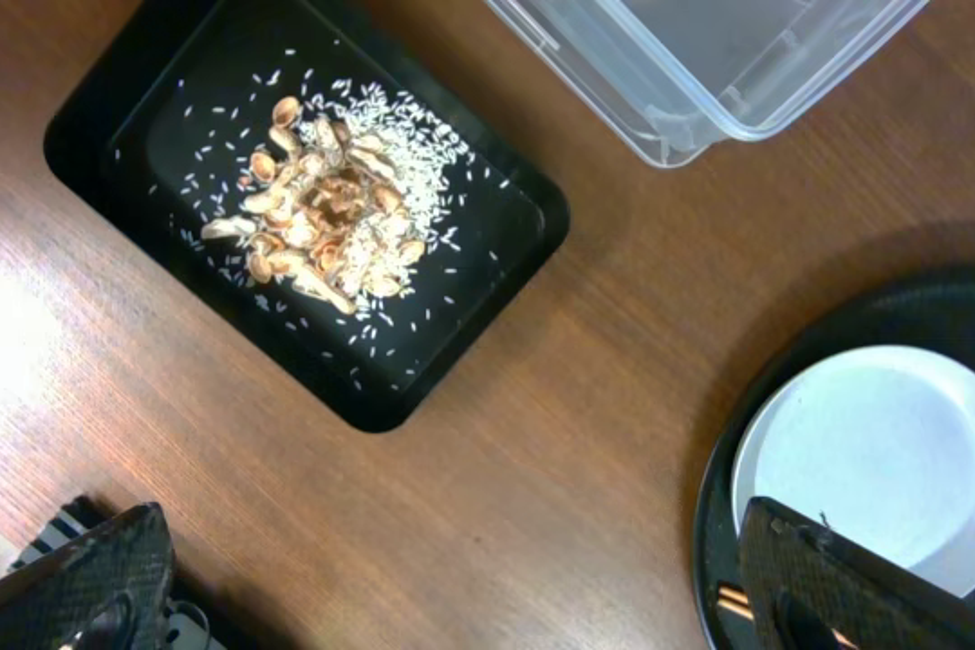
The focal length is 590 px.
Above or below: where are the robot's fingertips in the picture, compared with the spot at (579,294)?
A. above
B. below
B
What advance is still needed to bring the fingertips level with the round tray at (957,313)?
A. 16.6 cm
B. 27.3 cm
B
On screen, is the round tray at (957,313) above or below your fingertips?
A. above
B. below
A
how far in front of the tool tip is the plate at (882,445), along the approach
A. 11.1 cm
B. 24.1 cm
B
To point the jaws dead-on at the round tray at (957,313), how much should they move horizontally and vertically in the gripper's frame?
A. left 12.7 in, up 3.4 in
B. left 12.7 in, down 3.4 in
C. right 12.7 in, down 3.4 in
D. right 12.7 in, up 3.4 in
C
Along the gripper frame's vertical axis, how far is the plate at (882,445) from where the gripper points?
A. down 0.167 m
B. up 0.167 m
A
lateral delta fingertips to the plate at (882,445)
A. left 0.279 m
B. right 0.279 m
B
